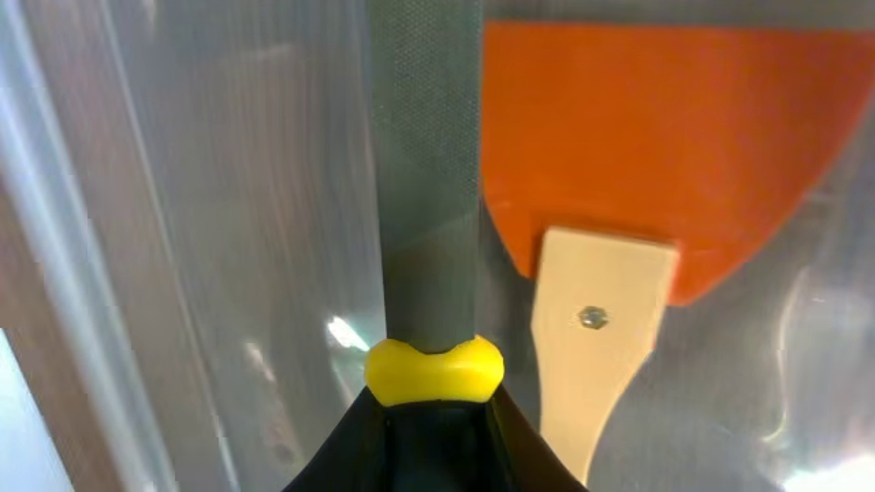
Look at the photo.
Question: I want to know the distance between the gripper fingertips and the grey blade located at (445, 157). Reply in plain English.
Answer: The distance separating the grey blade located at (445, 157) from the fingertips is 5.4 centimeters.

